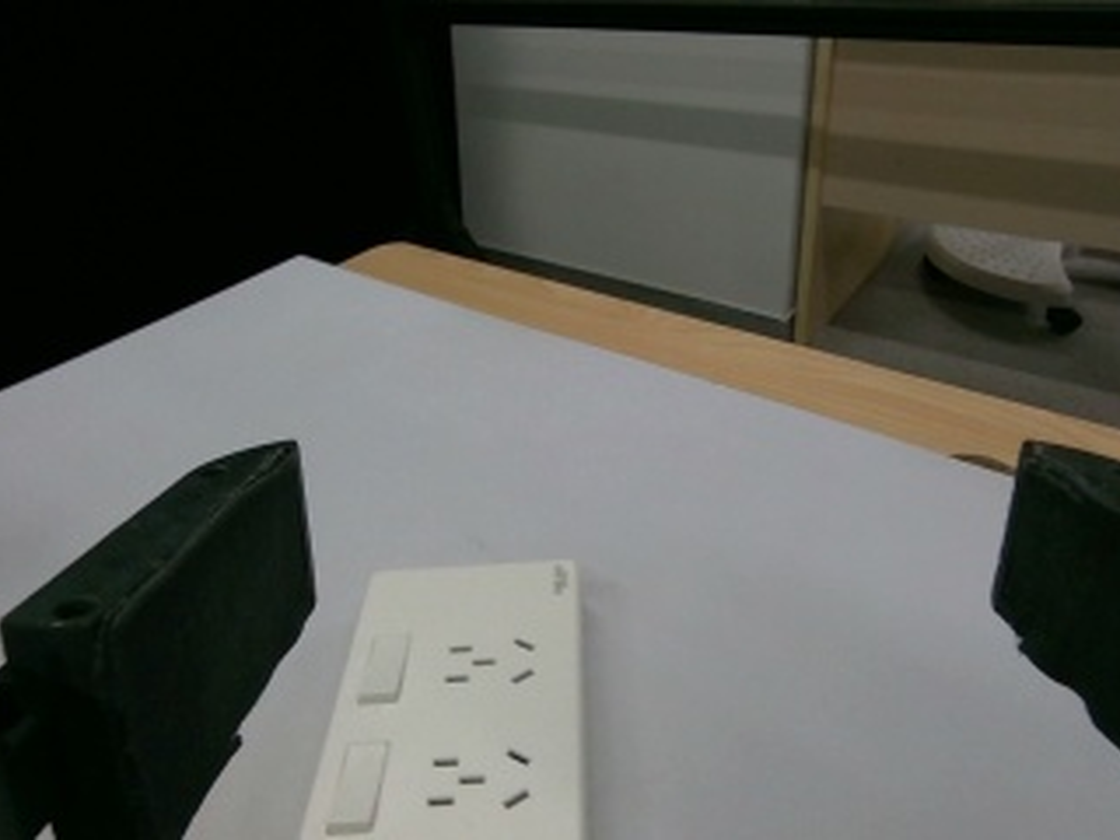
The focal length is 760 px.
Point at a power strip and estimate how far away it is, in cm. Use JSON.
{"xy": [453, 754], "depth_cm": 24.0}
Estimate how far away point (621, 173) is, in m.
1.67
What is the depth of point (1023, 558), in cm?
8.6
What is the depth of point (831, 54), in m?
1.34
